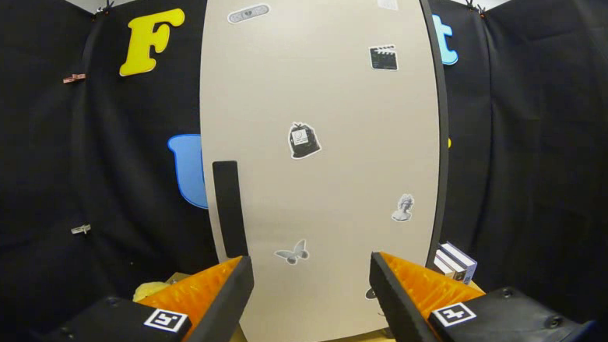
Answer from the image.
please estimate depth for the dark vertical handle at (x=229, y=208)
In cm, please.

The depth is 30.2 cm.

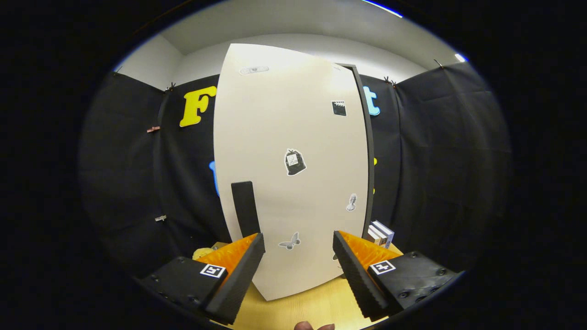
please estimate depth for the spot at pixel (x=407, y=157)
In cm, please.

The depth is 89.3 cm.

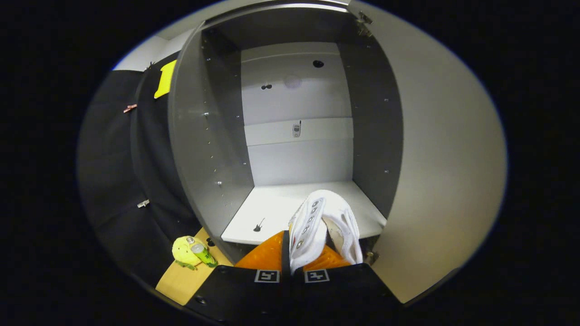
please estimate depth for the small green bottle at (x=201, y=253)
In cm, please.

The depth is 36.6 cm.

